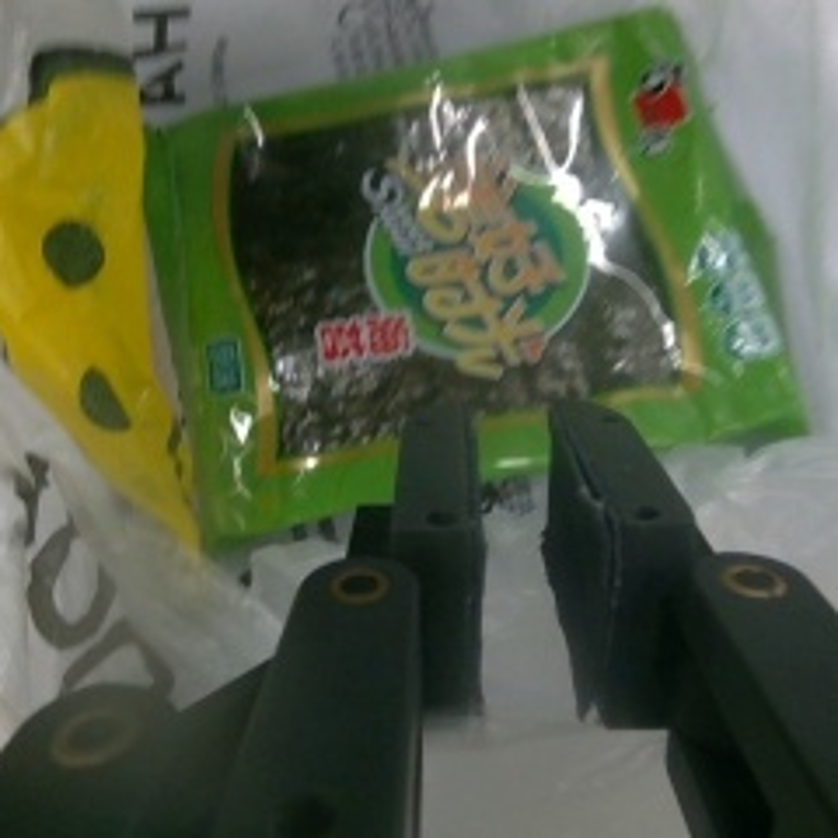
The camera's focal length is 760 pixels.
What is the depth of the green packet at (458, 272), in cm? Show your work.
Physical size: about 12.8 cm
Endpoints: (168, 328), (754, 215)
Apparent size = sqrt((754 - 168)^2 + (328 - 215)^2) = 597 px
Depth = focal length * physical size / apparent size = 760 * 12.8 / 597 = 16.3 cm
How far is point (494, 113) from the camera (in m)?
0.176
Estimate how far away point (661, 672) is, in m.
0.075
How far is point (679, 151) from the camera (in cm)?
16.6
